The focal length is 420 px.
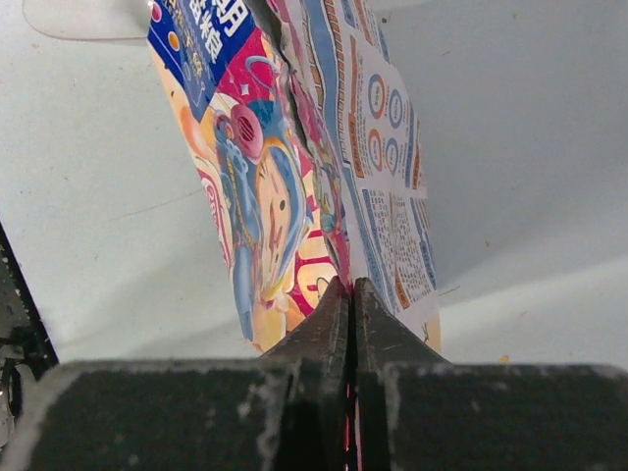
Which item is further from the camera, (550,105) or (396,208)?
(550,105)

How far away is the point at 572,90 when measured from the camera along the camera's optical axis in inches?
16.20

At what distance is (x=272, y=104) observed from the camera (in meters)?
0.20

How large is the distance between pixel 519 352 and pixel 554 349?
0.128 ft

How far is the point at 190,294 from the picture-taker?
43.2cm

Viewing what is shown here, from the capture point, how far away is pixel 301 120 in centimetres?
14.4

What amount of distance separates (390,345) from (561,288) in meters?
0.42

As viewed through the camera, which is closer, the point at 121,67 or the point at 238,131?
the point at 238,131

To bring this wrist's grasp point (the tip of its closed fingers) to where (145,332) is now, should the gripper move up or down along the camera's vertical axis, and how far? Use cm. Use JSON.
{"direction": "down", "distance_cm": 7.8}

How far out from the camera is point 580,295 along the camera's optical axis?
1.378ft

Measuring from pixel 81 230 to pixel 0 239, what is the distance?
7.7cm

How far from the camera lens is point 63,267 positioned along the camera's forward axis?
0.43 meters

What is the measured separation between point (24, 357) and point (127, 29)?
331 millimetres

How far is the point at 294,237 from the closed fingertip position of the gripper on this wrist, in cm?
4.5

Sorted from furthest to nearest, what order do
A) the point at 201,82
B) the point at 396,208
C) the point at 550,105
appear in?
1. the point at 550,105
2. the point at 201,82
3. the point at 396,208

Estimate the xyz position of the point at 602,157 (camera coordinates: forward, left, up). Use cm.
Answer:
(41.4, -30.3, 8.2)

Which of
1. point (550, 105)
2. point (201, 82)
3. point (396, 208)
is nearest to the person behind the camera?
point (396, 208)

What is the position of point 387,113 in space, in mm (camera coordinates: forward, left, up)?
(240, -42, 70)

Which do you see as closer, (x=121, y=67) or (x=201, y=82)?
(x=201, y=82)

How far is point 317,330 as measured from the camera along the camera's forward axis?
9.6cm

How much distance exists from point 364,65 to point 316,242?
0.11 m

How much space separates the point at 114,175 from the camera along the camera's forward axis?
0.43m

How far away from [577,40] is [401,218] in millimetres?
344

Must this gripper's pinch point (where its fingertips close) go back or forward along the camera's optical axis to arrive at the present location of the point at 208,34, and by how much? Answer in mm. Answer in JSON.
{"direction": "forward", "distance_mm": 70}

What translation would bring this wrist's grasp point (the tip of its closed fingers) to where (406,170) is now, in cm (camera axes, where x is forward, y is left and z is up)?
(11.3, -4.5, 5.9)

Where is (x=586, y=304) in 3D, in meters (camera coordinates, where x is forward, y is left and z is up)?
(0.420, -0.289, -0.074)

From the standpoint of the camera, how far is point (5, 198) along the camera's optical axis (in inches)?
17.05
